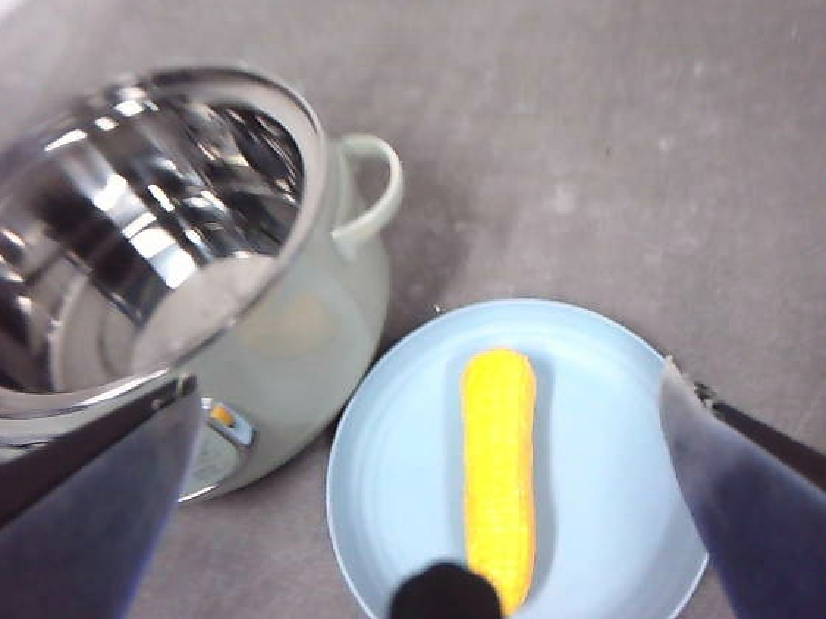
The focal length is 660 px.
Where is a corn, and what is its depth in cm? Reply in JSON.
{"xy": [498, 387], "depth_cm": 35.4}
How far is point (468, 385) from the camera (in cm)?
36.2
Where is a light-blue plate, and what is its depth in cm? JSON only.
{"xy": [644, 527], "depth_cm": 9.9}
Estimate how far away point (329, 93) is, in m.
0.615
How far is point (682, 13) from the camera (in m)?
0.575
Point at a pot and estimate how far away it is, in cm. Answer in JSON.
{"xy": [181, 231], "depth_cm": 46.3}
